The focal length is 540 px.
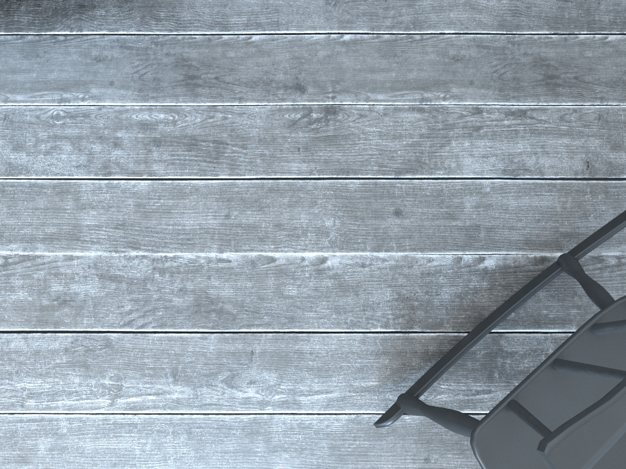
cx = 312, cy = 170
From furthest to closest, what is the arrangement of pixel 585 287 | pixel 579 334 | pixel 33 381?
1. pixel 33 381
2. pixel 585 287
3. pixel 579 334

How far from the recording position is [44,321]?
1.20m

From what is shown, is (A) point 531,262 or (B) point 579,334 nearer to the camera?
(B) point 579,334

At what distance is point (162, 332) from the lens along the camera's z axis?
121 cm

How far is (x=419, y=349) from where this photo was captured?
119 centimetres

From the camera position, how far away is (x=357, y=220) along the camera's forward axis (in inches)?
48.2

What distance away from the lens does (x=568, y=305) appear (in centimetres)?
120

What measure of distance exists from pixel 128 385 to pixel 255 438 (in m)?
0.30

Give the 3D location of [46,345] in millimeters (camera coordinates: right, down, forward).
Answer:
(-591, 389, 1193)

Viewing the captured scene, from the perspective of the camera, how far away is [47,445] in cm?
117

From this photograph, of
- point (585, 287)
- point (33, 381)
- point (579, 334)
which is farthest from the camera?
point (33, 381)

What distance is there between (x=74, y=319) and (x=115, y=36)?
2.15 ft

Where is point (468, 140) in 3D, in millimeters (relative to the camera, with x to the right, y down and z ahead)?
(360, -69, 1247)

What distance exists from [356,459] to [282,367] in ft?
0.82

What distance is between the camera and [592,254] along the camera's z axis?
1.22 metres

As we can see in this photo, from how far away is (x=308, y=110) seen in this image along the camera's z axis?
1256 millimetres

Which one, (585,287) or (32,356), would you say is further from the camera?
(32,356)

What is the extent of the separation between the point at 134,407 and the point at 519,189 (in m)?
0.99

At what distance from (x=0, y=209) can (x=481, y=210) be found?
3.60ft

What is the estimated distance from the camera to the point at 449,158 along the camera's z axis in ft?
4.08

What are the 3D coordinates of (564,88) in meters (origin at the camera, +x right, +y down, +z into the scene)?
(0.59, -0.19, 1.26)

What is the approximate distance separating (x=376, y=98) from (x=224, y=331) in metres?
0.63
